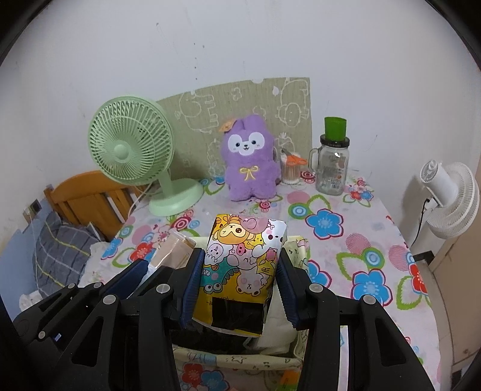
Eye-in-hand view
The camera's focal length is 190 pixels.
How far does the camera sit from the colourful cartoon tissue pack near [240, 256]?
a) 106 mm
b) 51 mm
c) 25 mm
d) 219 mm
a
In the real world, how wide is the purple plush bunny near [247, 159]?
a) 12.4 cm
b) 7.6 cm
a
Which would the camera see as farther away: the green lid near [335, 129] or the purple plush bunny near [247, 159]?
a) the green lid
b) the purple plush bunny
b
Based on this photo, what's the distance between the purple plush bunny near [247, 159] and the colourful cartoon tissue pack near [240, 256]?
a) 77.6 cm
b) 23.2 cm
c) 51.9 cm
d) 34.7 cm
d
